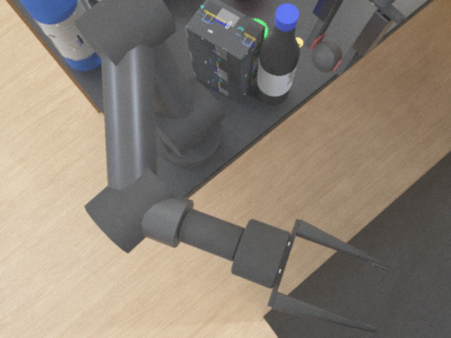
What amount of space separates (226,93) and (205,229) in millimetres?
325

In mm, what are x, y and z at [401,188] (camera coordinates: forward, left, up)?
(1659, -675, -74)

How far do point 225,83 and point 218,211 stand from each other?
3.181 feet

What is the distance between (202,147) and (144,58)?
0.755 ft

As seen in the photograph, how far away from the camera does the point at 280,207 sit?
165.1 cm

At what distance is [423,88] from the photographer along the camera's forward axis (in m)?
1.76

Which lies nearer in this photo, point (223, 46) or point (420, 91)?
point (223, 46)

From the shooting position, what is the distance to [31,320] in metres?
1.57

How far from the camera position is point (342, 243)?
52.7 centimetres

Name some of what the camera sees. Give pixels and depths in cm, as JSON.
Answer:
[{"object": "box", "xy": [225, 48], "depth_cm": 62.7}, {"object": "bottle", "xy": [278, 58], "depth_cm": 62.3}]

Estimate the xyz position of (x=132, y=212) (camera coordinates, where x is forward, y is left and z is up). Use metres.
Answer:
(0.518, 0.111, -0.052)

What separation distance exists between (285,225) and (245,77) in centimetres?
101.8

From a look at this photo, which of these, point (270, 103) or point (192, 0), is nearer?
point (270, 103)

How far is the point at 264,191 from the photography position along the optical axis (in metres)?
1.67

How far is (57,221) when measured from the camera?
5.440 ft

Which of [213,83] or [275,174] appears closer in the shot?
[213,83]

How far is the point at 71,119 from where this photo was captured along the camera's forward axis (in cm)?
176.2

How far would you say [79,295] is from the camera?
158.8 cm
